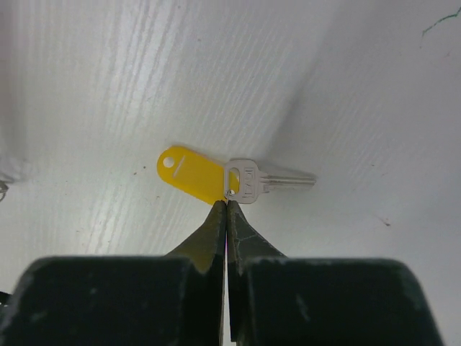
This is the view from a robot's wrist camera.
<question>Quick check: is the silver key left or right of the hand in the frame?</question>
<answer>right</answer>
<question>To close up the space between the gripper and the yellow tag, which way should the gripper move sideways?</question>
<answer>left</answer>
